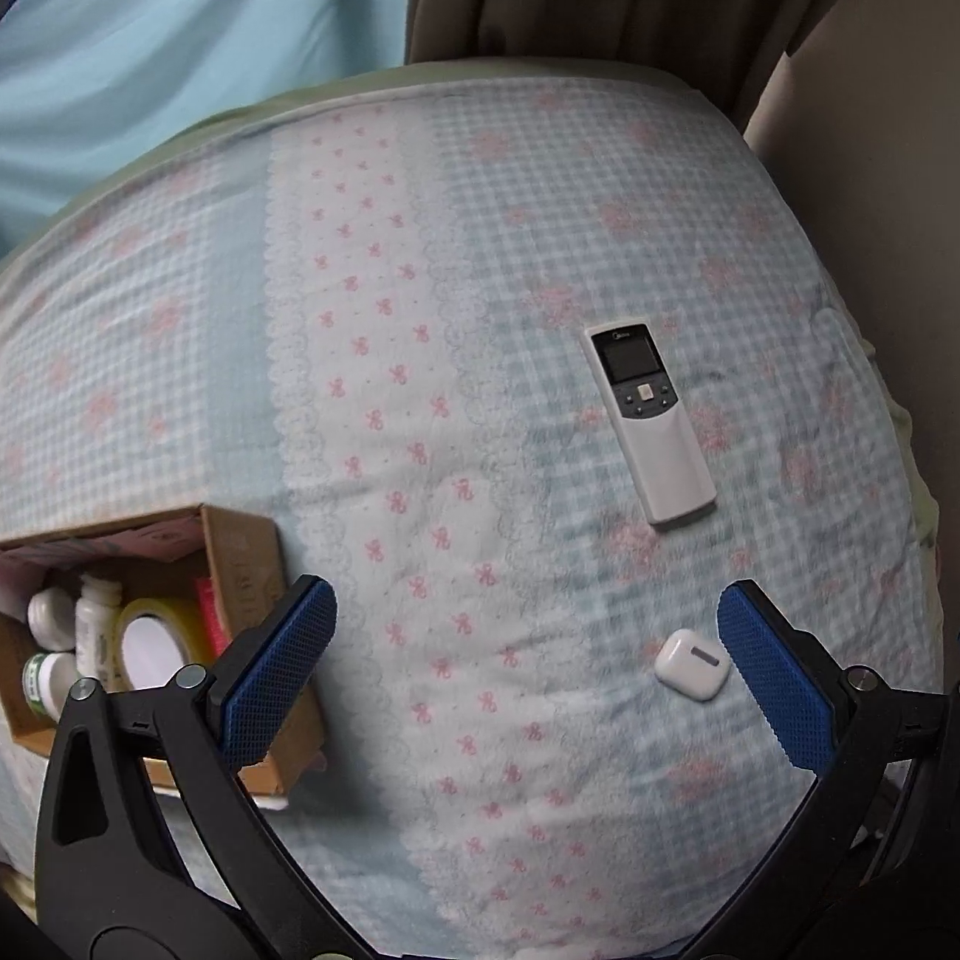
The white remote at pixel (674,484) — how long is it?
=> around 6.0 inches
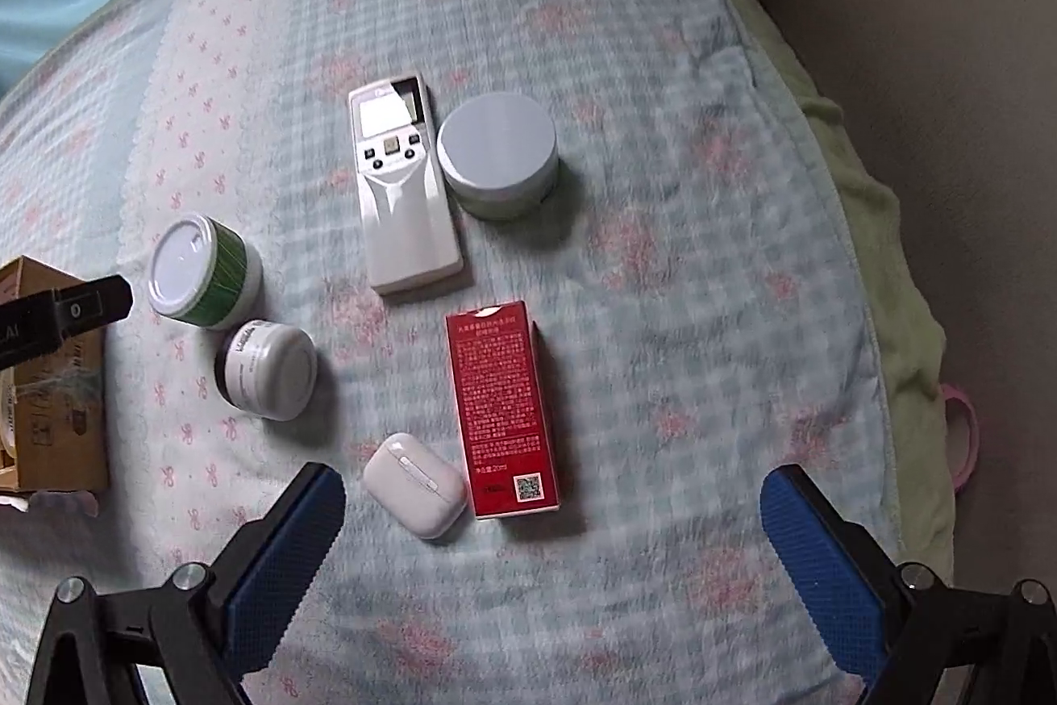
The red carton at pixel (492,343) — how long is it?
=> around 4.0 inches
